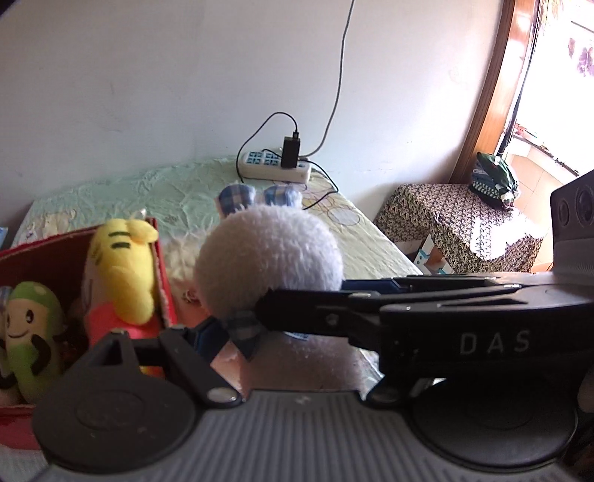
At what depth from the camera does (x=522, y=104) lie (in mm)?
1063

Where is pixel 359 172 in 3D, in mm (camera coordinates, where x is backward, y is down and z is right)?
(-961, -245, 223)

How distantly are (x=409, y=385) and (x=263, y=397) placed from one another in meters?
0.038

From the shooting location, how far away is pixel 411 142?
3.215 feet

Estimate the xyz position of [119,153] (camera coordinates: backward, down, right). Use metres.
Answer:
(-0.548, -0.213, -0.430)

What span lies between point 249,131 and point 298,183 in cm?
20.8

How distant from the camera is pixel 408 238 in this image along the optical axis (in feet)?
4.313

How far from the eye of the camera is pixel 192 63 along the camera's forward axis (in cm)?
50.6

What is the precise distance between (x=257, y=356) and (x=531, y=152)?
257.5 centimetres

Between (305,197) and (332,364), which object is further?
(305,197)

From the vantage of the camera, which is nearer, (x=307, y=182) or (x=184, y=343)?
(x=184, y=343)

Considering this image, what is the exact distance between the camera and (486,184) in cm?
108.4

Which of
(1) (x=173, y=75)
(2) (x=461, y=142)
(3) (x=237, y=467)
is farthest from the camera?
(2) (x=461, y=142)

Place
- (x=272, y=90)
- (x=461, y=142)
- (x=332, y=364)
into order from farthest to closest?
(x=461, y=142)
(x=272, y=90)
(x=332, y=364)

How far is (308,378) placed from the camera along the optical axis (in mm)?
110

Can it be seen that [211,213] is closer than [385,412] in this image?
No

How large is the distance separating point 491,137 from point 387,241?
1.177 m

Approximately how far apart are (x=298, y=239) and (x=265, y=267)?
19mm

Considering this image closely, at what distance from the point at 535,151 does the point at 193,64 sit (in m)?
2.441

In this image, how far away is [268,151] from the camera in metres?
0.682

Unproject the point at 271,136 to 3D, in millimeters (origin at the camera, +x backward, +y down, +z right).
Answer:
(-727, -288, -71)

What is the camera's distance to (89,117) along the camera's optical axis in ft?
1.488

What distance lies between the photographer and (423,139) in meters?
0.997
